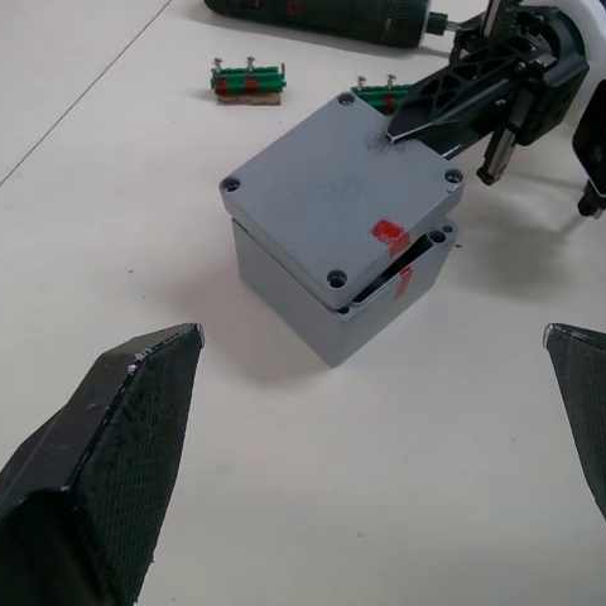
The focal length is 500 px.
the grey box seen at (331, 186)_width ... 2.8 inches
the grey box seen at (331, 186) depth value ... 7.8 inches
